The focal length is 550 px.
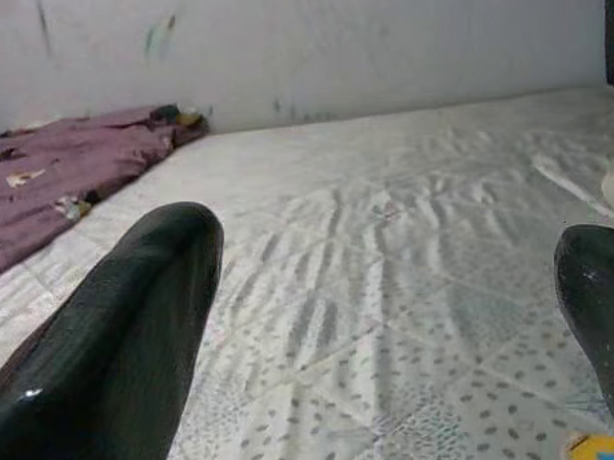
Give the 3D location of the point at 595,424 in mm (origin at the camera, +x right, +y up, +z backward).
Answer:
(187, -126, -345)

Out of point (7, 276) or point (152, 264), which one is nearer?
point (152, 264)

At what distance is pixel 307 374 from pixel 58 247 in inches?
21.76

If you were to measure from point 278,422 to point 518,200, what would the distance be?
475 mm

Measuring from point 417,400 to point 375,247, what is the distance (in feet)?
0.918

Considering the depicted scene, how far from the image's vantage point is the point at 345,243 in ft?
2.251

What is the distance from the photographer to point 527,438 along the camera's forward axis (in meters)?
0.346

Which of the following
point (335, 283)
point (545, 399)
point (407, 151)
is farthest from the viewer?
point (407, 151)

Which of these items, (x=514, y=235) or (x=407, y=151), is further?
(x=407, y=151)

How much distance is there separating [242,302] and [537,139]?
26.22 inches

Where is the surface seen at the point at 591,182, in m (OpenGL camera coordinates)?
(0.403, 0.068, -0.739)

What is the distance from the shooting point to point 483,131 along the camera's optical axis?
1.079 m

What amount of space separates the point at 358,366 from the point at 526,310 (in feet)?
0.529

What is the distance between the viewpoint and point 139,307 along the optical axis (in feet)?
0.231

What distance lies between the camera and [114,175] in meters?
1.124

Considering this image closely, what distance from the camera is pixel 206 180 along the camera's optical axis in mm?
1068

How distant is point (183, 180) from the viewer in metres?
1.096

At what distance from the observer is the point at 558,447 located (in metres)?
0.334

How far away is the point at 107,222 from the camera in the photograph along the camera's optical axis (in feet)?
3.034

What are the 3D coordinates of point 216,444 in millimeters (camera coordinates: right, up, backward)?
(-63, -150, -399)

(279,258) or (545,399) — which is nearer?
(545,399)

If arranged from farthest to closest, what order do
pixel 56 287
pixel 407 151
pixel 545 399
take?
pixel 407 151, pixel 56 287, pixel 545 399
